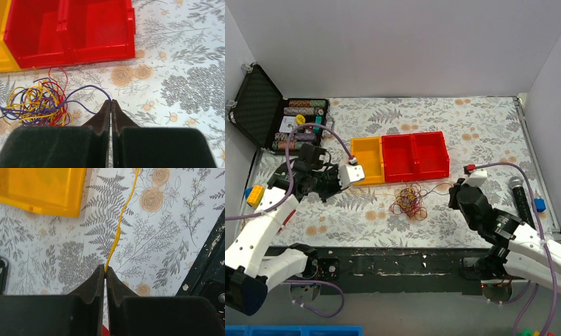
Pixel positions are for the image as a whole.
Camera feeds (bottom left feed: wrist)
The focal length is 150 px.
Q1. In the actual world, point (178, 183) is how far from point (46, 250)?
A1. approximately 283 millimeters

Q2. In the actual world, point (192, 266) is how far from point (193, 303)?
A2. approximately 283 millimeters

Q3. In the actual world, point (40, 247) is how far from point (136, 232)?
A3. approximately 206 millimeters

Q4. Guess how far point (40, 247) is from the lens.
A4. approximately 324 millimeters

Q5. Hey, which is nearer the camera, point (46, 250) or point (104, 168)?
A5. point (104, 168)

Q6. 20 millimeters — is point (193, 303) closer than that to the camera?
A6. no

